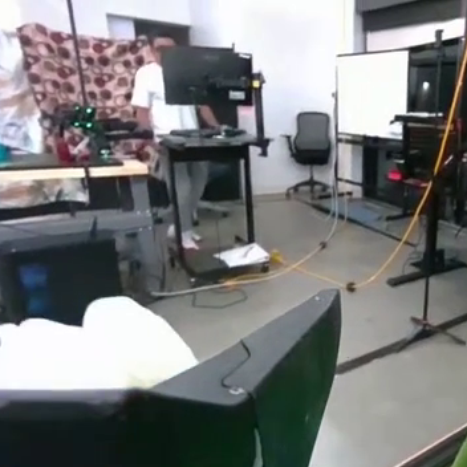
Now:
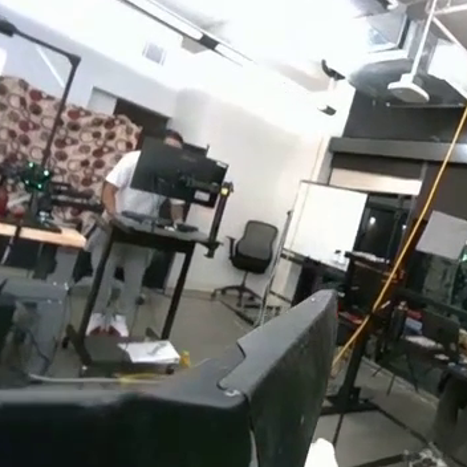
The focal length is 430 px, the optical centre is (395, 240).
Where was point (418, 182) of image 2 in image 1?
[461, 20]
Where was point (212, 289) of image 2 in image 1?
[285, 190]
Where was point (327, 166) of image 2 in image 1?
[359, 31]
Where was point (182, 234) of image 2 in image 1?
[232, 139]
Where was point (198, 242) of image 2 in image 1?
[250, 144]
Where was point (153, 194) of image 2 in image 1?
[190, 106]
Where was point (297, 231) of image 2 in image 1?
[346, 110]
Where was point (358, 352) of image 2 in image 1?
[432, 216]
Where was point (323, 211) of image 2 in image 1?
[366, 81]
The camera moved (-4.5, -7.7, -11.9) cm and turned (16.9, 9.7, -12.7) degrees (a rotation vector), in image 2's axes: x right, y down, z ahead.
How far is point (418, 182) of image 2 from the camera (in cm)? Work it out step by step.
Match in image 1: (461, 20)
Lens distortion: small
With the camera's turn undone = (461, 20) rotated by (-16.9, -9.7, 12.7) degrees = (414, 174)
Disparity in y = 174 − 182 = -8 px, too small to triangulate
Depth ≈ 456.0 cm
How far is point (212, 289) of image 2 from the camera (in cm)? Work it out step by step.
Match in image 1: (285, 190)
Lens distortion: small
With the camera's turn undone = (285, 190) rotated by (-16.9, -9.7, 12.7) degrees = (203, 285)
Disparity in x = 203 − 212 = -9 px, too small to triangulate
Depth ≈ 520.4 cm
